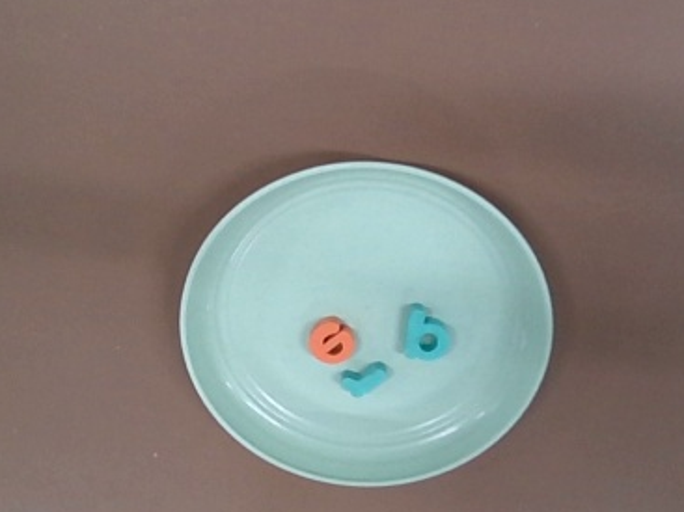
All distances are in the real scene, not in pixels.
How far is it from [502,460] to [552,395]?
5.6 cm

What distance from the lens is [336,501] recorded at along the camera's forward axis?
46.3cm

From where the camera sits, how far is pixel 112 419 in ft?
1.47

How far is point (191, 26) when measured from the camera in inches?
13.91

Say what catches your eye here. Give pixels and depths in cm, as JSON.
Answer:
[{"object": "green plate", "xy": [248, 378], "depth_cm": 42.0}]

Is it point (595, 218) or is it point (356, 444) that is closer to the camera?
point (595, 218)

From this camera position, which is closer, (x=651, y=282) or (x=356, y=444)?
(x=651, y=282)

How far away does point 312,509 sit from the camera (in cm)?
46.6

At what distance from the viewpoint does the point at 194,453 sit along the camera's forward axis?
0.46 m

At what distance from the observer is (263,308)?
0.40 m

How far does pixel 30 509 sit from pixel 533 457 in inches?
13.10

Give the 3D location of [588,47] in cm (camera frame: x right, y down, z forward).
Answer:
(11.8, -10.0, 34.3)

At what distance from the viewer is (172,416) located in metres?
0.45

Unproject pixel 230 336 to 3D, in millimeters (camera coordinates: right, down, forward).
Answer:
(-62, 45, 408)

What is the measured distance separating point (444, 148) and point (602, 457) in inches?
8.73

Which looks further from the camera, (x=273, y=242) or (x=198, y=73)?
(x=273, y=242)

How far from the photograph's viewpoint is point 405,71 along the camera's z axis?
1.160 feet

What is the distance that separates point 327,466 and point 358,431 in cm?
2.9
